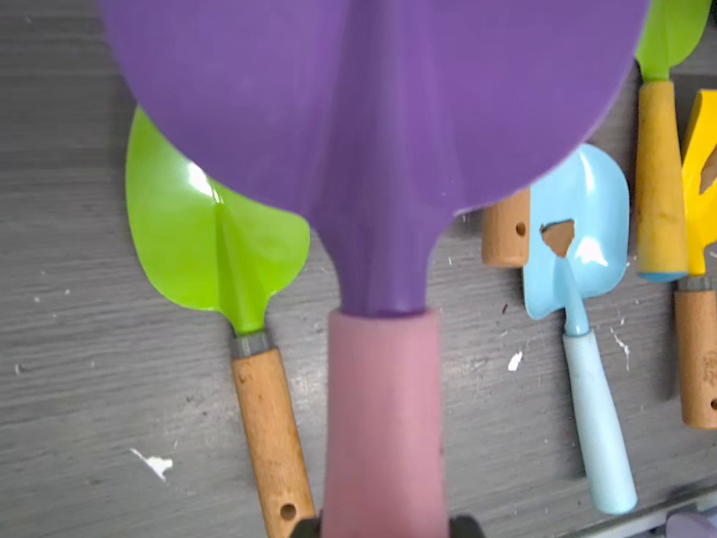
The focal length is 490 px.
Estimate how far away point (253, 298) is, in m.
0.214
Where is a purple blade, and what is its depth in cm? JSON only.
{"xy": [375, 66], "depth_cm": 6.8}
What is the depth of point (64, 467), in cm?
20.9
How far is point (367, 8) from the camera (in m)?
0.068
